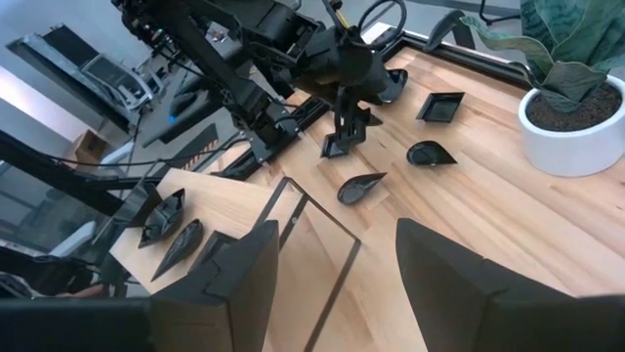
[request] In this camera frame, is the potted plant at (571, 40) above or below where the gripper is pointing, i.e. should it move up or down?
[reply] Go up.
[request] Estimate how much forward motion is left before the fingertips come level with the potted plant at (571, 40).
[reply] About 20.1 cm.
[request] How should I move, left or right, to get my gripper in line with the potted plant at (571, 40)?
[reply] Easy: right.
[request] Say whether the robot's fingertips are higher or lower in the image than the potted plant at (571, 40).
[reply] In the image, the robot's fingertips appear lower than the potted plant at (571, 40).
